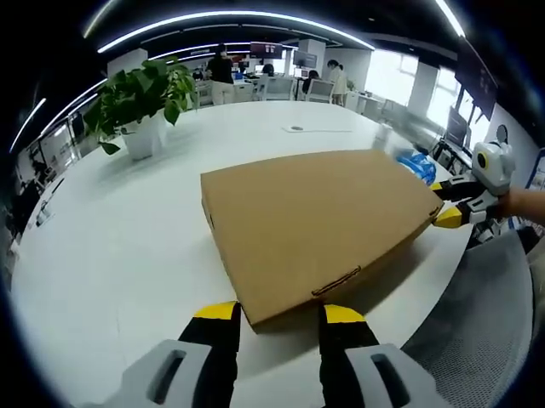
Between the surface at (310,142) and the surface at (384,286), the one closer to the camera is the surface at (384,286).
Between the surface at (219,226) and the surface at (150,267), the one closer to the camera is the surface at (219,226).
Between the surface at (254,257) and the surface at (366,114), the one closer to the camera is the surface at (254,257).
